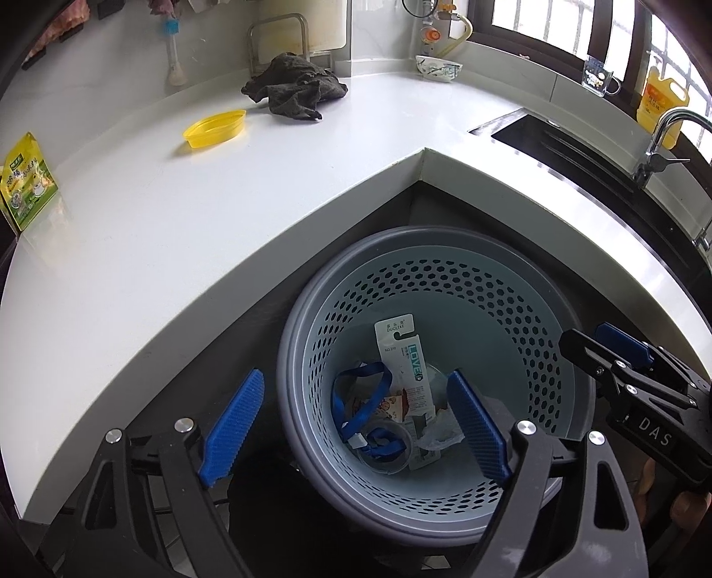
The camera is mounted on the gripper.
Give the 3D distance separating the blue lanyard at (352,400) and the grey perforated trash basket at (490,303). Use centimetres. I get 20.1 cm.
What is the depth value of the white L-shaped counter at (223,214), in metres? Looks like 0.154 m.
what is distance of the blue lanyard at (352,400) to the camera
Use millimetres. The depth is 320 mm.
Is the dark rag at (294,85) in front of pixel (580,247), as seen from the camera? no
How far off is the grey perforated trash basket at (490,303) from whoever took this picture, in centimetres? The camera is 28.3 cm from the grey perforated trash basket at (490,303).
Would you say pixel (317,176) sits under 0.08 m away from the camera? no
